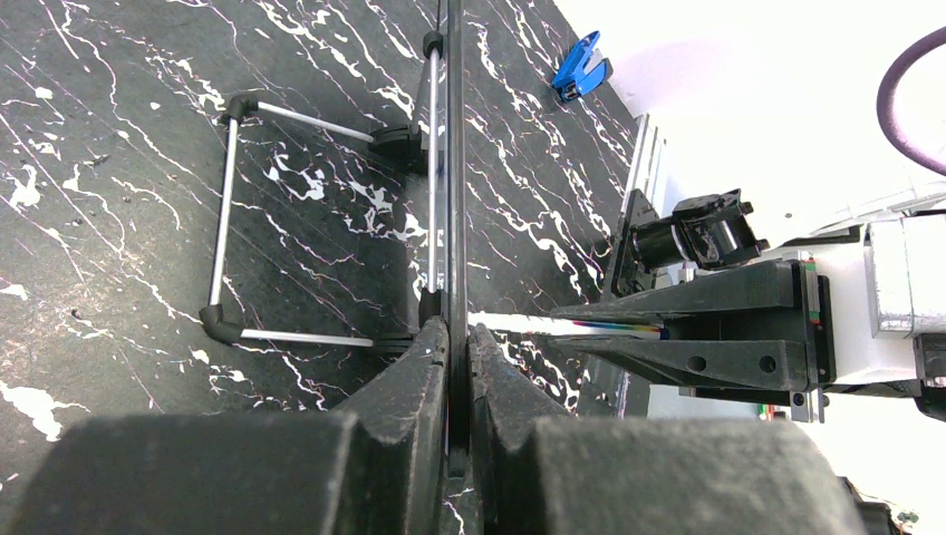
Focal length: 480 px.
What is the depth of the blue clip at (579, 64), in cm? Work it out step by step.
Real span ~ 5.9 cm
Opposite edges: (570, 51), (595, 87)
Apparent span = sqrt((595 - 570)**2 + (87 - 51)**2) = 44 px
Distance from the camera = focal length * real span / apparent span = 480 * 5.9 / 44 = 64.4 cm
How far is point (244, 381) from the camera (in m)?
0.268
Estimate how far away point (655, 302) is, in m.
0.258
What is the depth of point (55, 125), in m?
0.238
